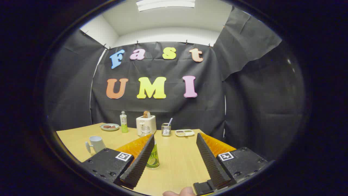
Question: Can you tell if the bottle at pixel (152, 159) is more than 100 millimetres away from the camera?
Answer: Yes.

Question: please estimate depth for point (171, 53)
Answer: 1006 millimetres.

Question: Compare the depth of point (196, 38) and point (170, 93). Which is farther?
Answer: Point (196, 38).

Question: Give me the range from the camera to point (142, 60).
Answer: 958 millimetres.

